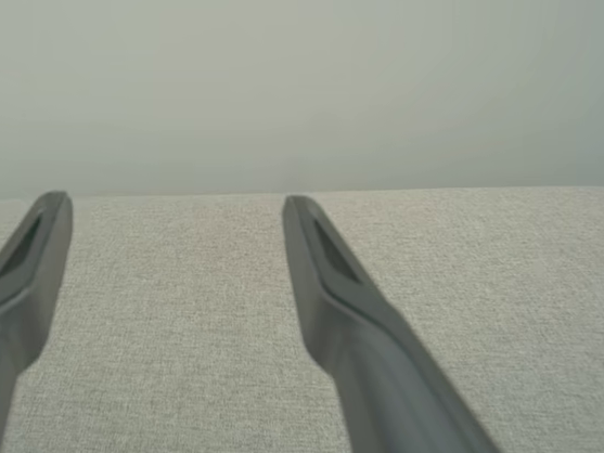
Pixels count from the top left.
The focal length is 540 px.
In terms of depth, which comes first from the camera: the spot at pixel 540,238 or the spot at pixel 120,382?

spot at pixel 120,382

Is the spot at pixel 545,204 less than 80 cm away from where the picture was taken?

yep

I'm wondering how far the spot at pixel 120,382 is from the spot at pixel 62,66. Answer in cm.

48.7

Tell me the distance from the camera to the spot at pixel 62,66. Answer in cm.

62.1

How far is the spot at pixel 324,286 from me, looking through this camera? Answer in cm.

8.9

